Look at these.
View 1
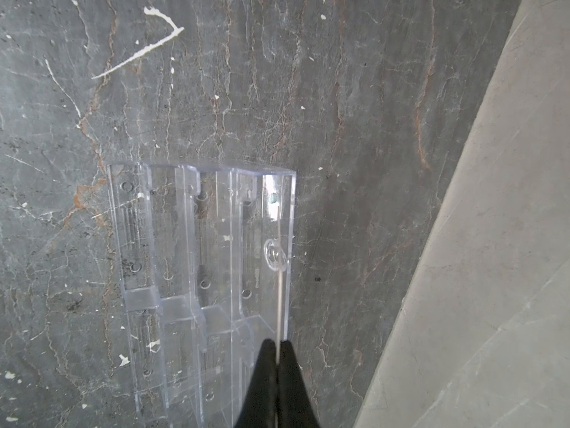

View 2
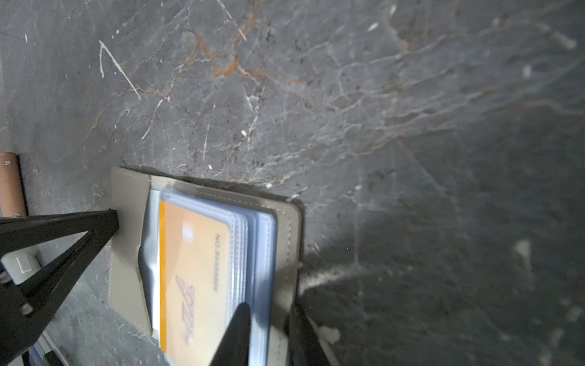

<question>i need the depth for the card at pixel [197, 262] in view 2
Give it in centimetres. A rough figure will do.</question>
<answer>10 centimetres or so.</answer>
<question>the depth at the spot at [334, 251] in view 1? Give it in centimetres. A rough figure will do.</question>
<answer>Estimated at 28 centimetres.</answer>
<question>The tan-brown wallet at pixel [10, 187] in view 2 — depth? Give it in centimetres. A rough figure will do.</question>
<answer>That's 29 centimetres.</answer>
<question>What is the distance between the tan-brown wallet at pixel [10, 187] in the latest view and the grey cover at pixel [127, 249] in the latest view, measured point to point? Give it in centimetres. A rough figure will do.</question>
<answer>32 centimetres or so.</answer>
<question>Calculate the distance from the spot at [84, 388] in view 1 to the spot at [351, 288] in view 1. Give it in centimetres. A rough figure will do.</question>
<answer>That's roughly 28 centimetres.</answer>
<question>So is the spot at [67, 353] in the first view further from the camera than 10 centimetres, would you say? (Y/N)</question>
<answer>Y</answer>
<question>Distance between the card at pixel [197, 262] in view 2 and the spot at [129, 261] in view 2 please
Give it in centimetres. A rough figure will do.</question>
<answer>Close to 10 centimetres.</answer>
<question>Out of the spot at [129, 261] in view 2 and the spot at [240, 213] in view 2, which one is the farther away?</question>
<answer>The spot at [129, 261] in view 2, I'd say.</answer>
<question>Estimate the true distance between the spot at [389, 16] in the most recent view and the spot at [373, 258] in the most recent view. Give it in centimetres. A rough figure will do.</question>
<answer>Close to 7 centimetres.</answer>
